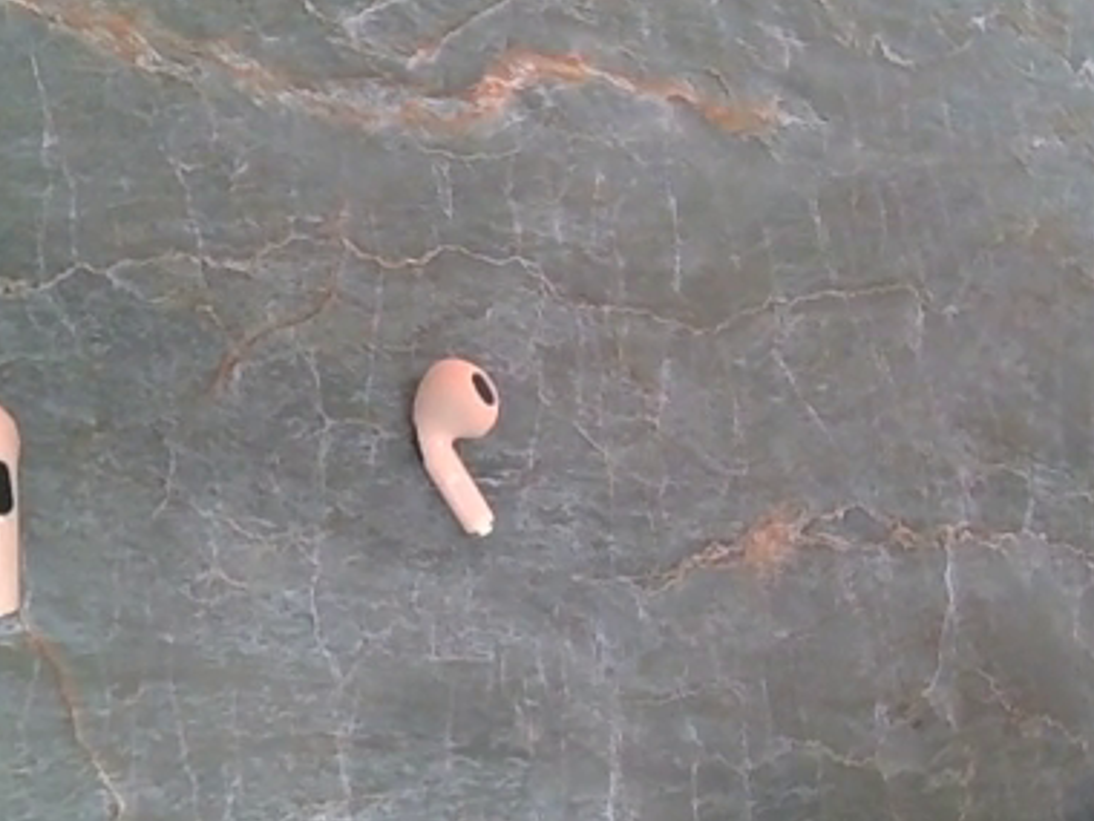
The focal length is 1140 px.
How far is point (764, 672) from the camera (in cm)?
25.2
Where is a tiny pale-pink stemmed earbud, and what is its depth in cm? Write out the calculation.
Location: (456, 401)
Edge pixels: (451, 507), (458, 360)
Apparent span = √((458 - 451)² + (507 - 360)²) = 147 px
Physical span ≈ 2.7 cm
Distance from the camera = focal length × physical span / apparent span = 1140 × 2.7 / 147 = 20.9 cm
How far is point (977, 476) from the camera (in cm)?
29.9
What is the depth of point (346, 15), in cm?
21.4
